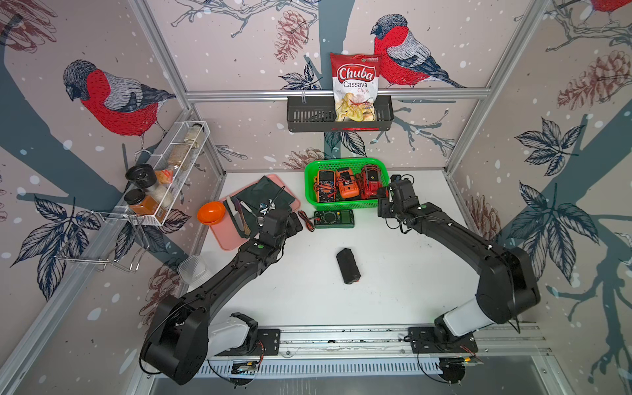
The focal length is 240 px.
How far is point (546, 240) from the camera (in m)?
0.740
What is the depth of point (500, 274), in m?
0.439
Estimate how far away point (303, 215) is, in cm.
103.5
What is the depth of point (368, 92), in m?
0.853
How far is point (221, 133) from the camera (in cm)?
111.4
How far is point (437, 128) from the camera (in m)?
1.127
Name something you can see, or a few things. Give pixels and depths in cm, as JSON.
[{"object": "small orange-black multimeter", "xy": [325, 181], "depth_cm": 105.9}, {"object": "black rectangular case", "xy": [350, 272], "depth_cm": 87.0}, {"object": "large orange multimeter", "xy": [348, 186], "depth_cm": 104.5}, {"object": "Chuba cassava chips bag", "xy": [355, 76], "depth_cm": 82.8}, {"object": "white wire spice rack", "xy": [161, 177], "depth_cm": 69.5}, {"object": "orange plastic bowl", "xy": [211, 212], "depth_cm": 103.1}]
